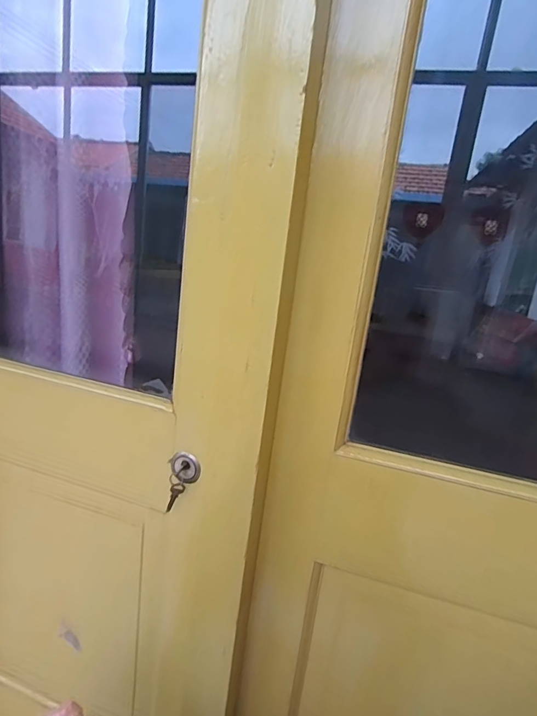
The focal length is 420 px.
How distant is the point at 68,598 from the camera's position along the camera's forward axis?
0.91 m

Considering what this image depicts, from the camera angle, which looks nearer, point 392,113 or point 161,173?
point 392,113

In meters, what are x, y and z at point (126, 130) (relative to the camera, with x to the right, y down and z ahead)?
(-0.271, -0.432, 0.798)

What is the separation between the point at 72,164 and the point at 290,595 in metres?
0.81

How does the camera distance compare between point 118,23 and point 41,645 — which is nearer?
point 118,23

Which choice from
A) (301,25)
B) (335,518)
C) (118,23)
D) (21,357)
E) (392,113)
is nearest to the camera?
(301,25)

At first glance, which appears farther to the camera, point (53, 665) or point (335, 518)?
point (53, 665)

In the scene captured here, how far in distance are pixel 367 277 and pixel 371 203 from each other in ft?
0.25

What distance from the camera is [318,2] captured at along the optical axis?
385 mm

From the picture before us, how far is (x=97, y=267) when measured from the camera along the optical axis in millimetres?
846

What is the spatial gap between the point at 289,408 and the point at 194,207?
0.893 ft

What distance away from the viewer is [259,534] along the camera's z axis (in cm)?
57.5

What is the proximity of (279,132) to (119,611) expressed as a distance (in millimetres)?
990

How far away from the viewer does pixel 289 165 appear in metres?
0.41

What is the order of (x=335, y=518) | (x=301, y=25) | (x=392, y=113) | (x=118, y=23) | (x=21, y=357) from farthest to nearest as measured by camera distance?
(x=21, y=357) → (x=118, y=23) → (x=335, y=518) → (x=392, y=113) → (x=301, y=25)

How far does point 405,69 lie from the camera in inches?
16.65

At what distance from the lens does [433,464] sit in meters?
0.51

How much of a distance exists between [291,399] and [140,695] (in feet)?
2.11

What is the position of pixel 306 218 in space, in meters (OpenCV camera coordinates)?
(0.042, -0.155, 0.467)

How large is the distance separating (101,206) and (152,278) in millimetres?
172

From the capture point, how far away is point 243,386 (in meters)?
0.47

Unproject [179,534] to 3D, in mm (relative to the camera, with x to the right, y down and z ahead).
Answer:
(-134, 266, 631)

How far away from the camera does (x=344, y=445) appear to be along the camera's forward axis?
519 mm
